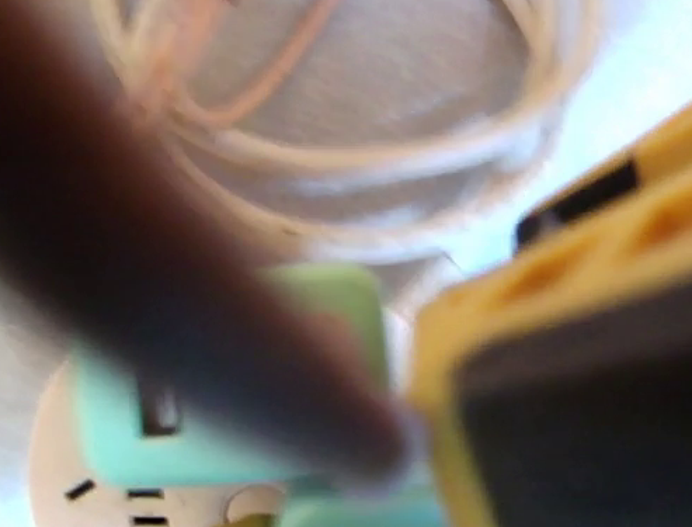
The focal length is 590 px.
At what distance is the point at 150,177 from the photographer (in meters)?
0.14

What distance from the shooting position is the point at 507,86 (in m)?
0.15

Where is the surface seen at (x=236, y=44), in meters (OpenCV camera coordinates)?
(-0.028, -0.054, 0.140)

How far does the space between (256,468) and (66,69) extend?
11.0 centimetres

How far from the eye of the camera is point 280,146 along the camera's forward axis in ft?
0.47

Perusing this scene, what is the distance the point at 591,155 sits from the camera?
15.9cm

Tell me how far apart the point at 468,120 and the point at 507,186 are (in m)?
0.02

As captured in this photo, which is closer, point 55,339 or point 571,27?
point 55,339

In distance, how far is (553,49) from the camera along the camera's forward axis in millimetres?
157

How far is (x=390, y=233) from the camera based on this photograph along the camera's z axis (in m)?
0.15

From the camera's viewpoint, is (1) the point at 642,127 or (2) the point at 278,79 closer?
(2) the point at 278,79

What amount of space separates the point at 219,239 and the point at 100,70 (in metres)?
0.05

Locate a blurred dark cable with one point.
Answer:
[56, 135]

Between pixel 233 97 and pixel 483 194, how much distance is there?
0.07m

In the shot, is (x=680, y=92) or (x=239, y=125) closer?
(x=239, y=125)

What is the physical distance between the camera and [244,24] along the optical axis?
0.460 feet

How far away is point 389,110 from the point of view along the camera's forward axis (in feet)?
0.48

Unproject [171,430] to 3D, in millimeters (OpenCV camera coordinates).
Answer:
(-25, 24, 80)
